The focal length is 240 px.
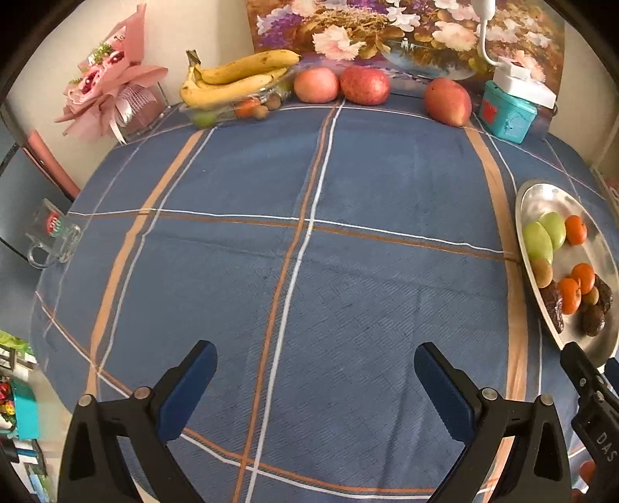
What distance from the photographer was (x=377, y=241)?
0.20 metres

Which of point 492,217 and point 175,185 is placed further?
point 175,185

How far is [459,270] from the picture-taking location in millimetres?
178

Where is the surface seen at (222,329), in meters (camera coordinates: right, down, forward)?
(-0.075, 0.047, 0.182)

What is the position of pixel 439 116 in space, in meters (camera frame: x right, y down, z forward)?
(0.184, -0.225, 0.254)

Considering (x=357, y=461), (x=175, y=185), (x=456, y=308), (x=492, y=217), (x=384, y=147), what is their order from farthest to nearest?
(x=175, y=185) → (x=384, y=147) → (x=492, y=217) → (x=456, y=308) → (x=357, y=461)

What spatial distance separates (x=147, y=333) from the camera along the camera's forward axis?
187 mm

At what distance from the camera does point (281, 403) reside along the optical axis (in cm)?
15.3

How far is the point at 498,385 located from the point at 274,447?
0.18 metres

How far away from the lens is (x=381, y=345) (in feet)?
0.54

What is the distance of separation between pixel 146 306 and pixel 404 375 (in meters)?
0.25

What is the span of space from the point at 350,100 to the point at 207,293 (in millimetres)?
355

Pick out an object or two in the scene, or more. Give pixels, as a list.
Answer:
- pink bouquet (111, 96)
- flower painting (406, 34)
- glass mug (52, 235)

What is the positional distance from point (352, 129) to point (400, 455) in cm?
34.8

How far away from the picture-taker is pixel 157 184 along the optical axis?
0.922 ft

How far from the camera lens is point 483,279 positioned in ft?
0.56

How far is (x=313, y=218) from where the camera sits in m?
0.22

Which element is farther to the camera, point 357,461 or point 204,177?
point 204,177
